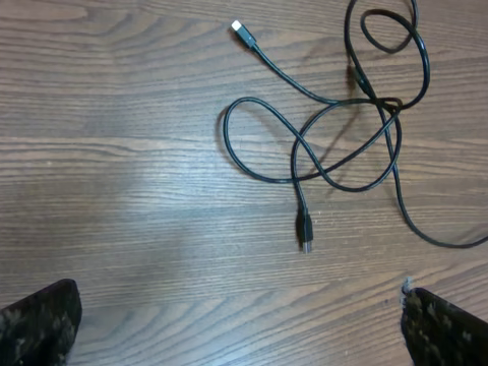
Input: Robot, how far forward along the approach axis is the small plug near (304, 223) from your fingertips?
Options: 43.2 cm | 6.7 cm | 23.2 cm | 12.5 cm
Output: 23.2 cm
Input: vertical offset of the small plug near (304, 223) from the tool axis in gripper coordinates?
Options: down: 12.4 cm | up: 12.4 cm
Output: down: 12.4 cm
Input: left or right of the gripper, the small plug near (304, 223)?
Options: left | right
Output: right
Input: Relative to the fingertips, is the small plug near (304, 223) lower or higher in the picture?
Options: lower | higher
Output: higher
